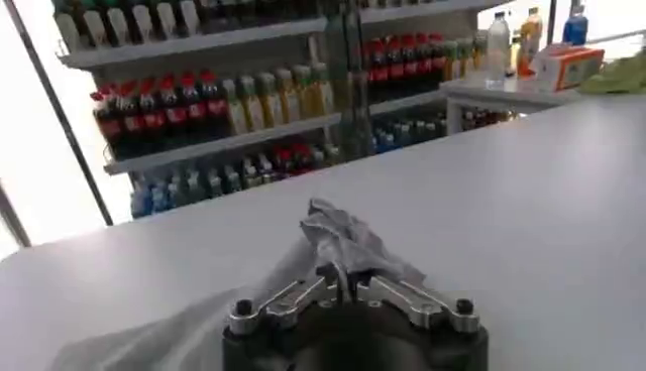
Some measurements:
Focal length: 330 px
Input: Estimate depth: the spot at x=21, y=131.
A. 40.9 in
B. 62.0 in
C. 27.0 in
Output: B
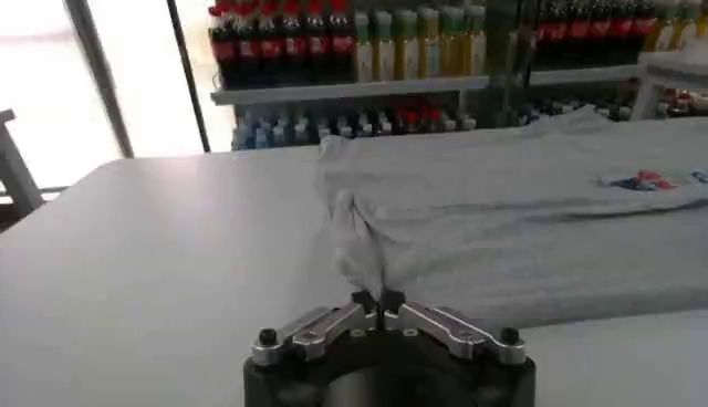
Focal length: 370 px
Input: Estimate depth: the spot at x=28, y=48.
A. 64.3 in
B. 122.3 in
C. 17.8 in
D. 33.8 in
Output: A
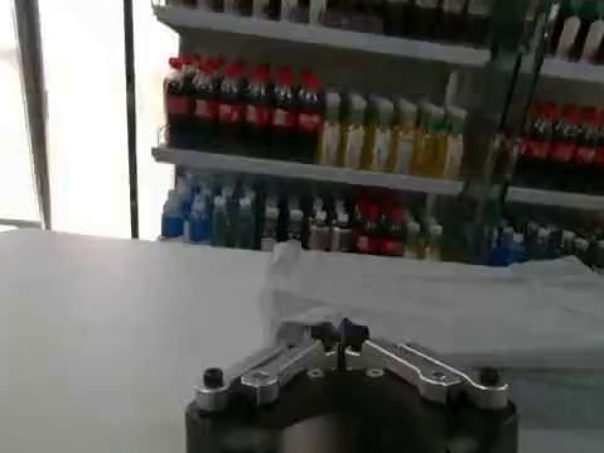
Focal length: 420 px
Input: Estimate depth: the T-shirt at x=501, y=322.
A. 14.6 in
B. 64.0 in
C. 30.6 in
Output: A
